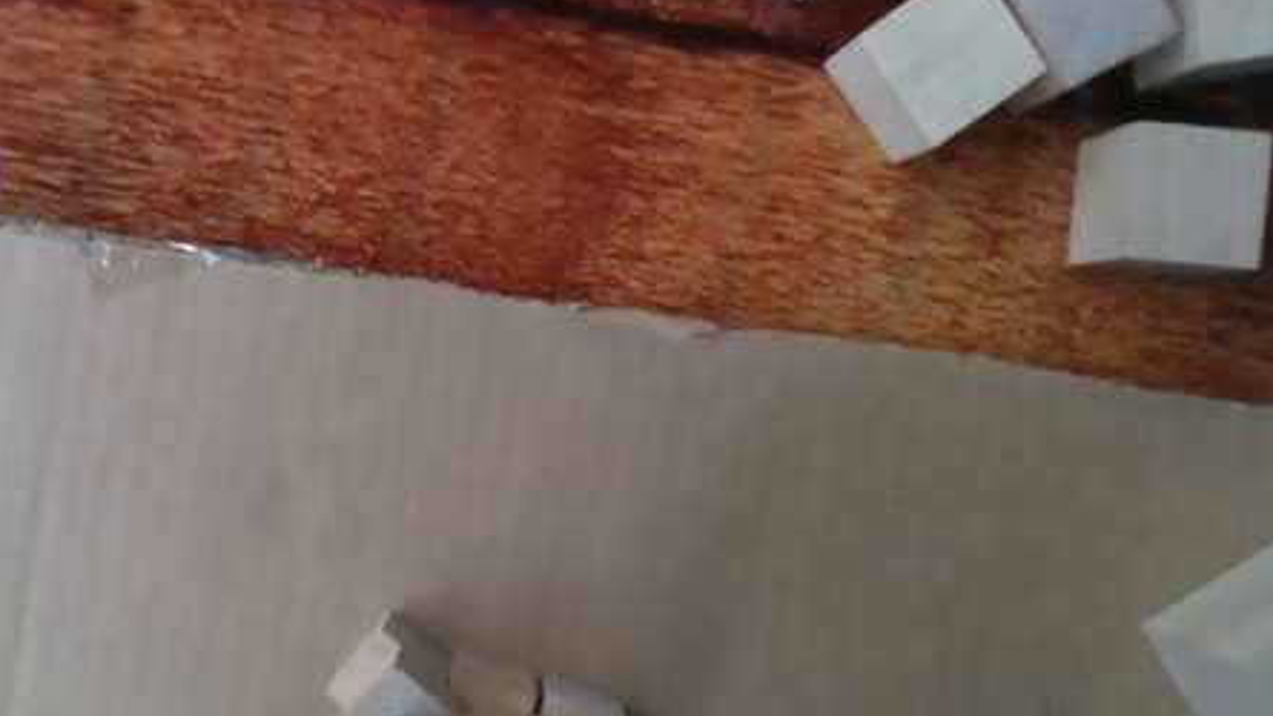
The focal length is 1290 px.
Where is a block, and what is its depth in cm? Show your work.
Position in the image: (944, 61)
Edges: (898, 10), (974, 121)
Apparent size = sqrt((974 - 898)**2 + (121 - 10)**2) = 135 px
Physical size ~ 3.0 cm
Distance = focal length * physical size / apparent size = 1290 * 3.0 / 135 = 28.7 cm
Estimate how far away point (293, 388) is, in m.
0.31
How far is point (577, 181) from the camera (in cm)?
31.7
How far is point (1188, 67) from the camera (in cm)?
28.9
